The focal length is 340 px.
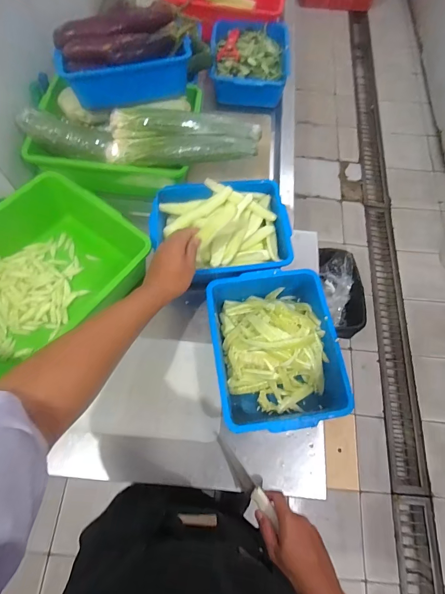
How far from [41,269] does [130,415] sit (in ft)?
1.242

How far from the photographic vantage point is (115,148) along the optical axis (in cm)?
76.9

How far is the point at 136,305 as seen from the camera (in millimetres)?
497

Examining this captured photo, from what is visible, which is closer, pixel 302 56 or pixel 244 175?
pixel 244 175

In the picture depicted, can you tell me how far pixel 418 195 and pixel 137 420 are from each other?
6.127 ft

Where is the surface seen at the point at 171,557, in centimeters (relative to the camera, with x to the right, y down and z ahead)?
(-6.5, 33.2, 43.3)

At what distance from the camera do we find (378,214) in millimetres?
2004

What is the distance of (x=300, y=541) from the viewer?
0.502 m

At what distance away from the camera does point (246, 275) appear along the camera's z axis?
0.717m

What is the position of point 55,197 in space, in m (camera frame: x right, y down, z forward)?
(-0.398, -0.238, 0.805)

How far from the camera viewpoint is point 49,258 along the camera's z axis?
787 millimetres

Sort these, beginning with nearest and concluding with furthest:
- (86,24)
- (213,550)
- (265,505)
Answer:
(213,550)
(265,505)
(86,24)

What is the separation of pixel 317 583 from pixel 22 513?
41.0cm

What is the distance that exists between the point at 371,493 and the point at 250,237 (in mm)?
1279

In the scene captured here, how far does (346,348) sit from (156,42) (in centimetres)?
142.0

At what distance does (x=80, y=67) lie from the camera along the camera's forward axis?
742 millimetres

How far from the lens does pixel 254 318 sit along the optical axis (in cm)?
71.3

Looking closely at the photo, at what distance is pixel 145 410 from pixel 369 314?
1330 millimetres

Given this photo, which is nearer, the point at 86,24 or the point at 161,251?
the point at 161,251

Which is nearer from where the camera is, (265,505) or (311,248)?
(265,505)

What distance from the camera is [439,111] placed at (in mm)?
2023

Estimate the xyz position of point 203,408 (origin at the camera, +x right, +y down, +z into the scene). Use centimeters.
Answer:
(-3.9, 22.6, 68.8)

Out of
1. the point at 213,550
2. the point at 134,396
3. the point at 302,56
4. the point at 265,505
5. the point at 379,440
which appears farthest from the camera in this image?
the point at 302,56
